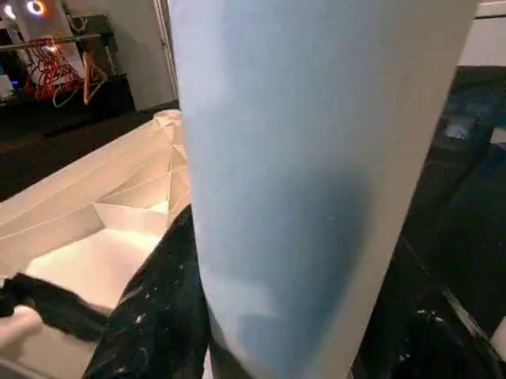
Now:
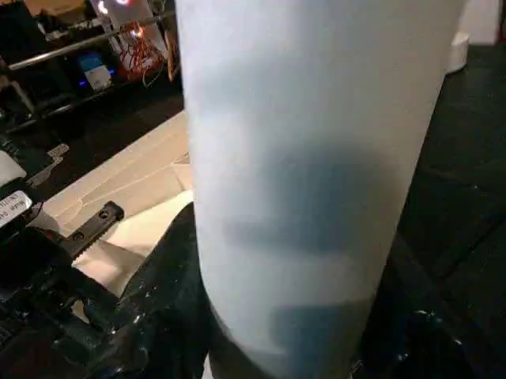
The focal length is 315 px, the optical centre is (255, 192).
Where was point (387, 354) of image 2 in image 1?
on the gripper
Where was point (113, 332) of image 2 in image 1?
on the gripper
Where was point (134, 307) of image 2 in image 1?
on the gripper
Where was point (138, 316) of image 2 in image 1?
on the gripper
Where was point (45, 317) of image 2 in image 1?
out of view
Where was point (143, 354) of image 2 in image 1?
on the gripper
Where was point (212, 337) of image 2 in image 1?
on the gripper
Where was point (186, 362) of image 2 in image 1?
on the gripper
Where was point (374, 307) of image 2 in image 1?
on the gripper
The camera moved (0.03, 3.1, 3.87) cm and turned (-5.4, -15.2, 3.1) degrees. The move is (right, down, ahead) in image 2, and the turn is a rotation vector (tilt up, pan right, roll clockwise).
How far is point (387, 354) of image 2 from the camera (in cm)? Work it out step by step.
Match in image 1: it moves with the camera, so can't triangulate
Estimated depth ≈ 7.0 cm
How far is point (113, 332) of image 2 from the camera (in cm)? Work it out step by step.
Match in image 1: it moves with the camera, so can't triangulate
Estimated depth ≈ 5.4 cm
